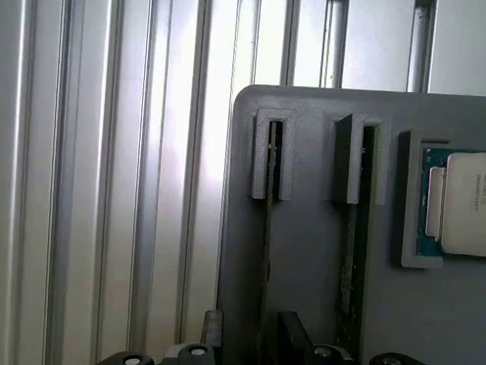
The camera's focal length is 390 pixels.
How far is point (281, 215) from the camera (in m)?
0.17
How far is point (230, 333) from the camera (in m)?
0.17
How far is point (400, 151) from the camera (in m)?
0.17
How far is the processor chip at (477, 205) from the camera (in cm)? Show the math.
Physical size ≈ 4.2 cm
Endpoints: (475, 256), (480, 153)
Size in pixels = √((480 − 475)² + (256 − 153)²) = 103 px
Depth = focal length × physical size ÷ size in pixels = 390 × 4.2 ÷ 103 = 15.9 cm
